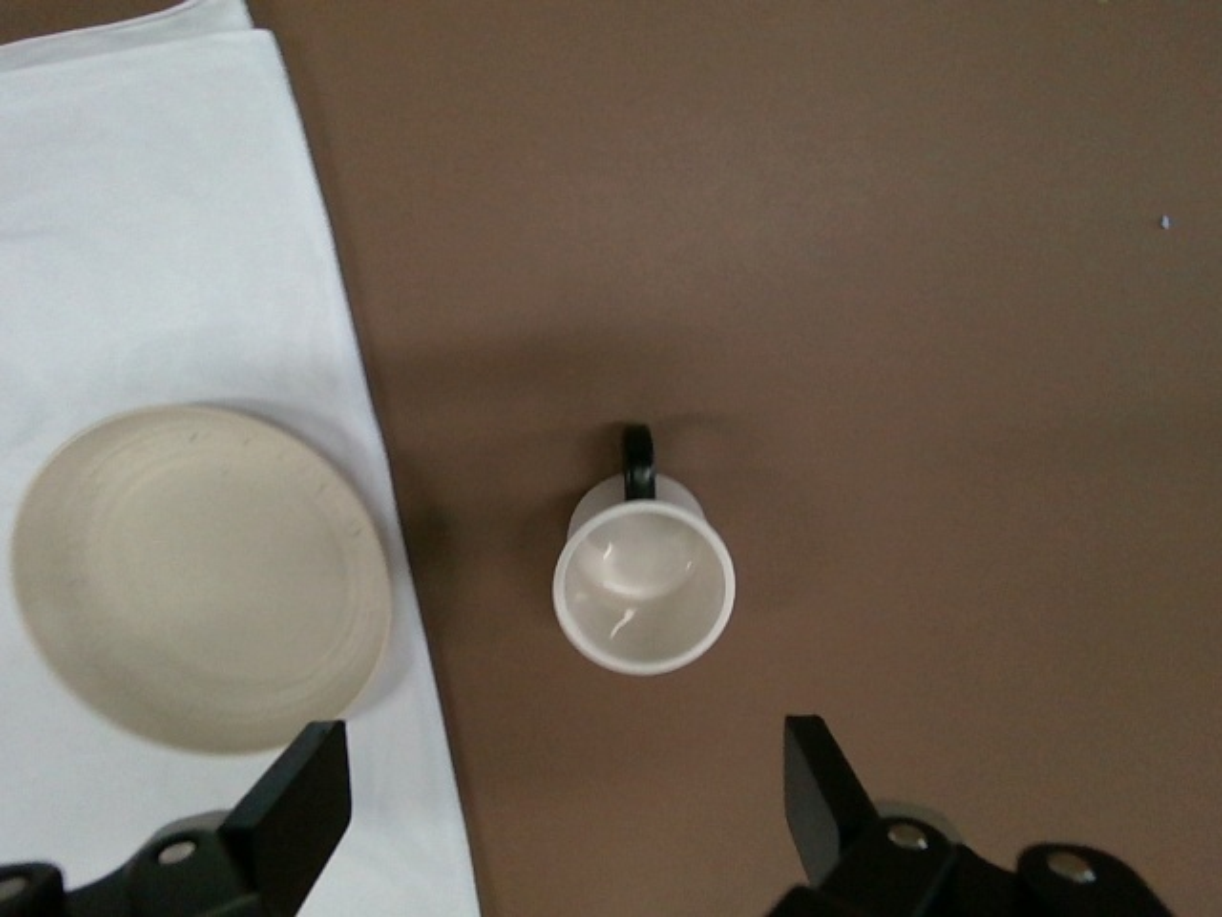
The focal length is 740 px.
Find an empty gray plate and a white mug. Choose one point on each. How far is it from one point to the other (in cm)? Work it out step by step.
Empty gray plate: pixel (191, 574), depth ≈ 46.1 cm
White mug: pixel (646, 585), depth ≈ 46.7 cm
Difference across the image ≈ 28.6 cm
Depth difference = 46.7 − 46.1 = 0.6 cm
Distance = √(difference across the image² + depth difference²) = √(28.6² + 0.6²) = 28.6 cm
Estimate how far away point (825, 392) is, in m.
0.446
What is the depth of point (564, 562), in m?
0.381
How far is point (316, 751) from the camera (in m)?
0.133
